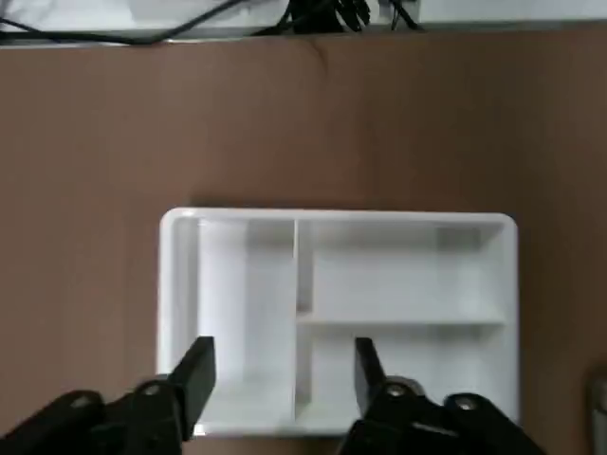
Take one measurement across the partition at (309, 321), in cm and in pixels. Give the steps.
True size ~ 23.6 cm
Endpoints: (157, 321), (518, 321)
Apparent size = 518 - 157 = 361 px
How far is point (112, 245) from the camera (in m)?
0.27
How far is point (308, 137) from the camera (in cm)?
27.7
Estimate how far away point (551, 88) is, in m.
0.28
